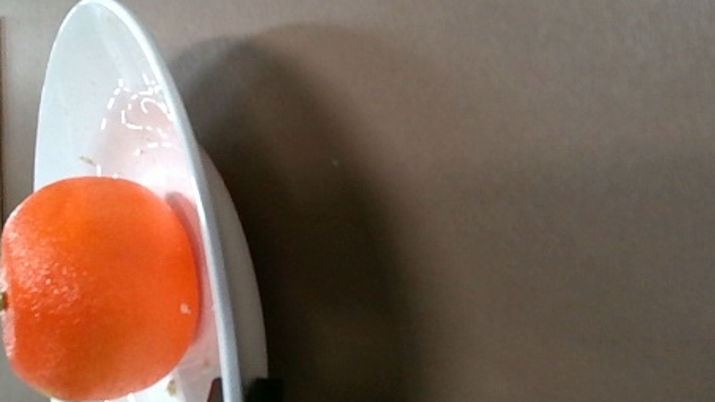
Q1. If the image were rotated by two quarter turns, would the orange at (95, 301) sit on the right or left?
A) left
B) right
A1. B) right

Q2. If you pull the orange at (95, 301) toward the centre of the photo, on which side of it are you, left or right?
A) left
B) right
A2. B) right

